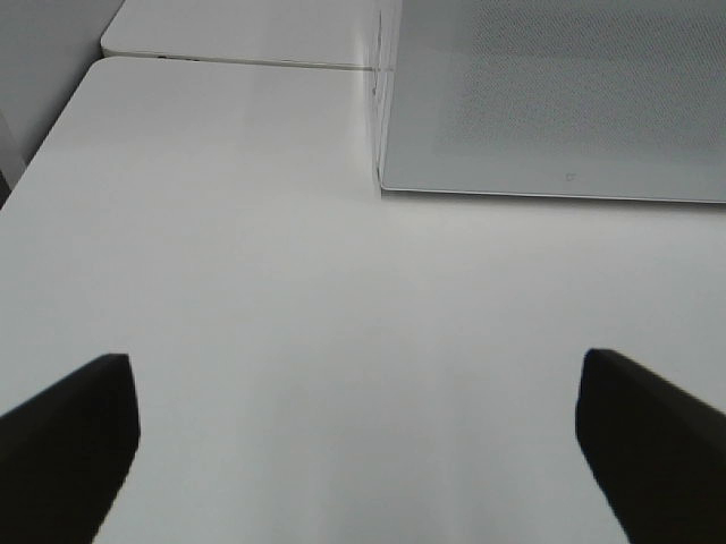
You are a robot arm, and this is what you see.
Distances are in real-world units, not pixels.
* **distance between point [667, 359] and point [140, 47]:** 659 millimeters
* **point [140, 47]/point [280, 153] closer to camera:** Point [280, 153]
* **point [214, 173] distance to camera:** 541 millimeters
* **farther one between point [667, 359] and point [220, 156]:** Point [220, 156]
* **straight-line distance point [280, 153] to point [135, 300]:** 210 millimeters
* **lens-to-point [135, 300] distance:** 436 millimeters
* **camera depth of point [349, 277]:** 458 millimeters
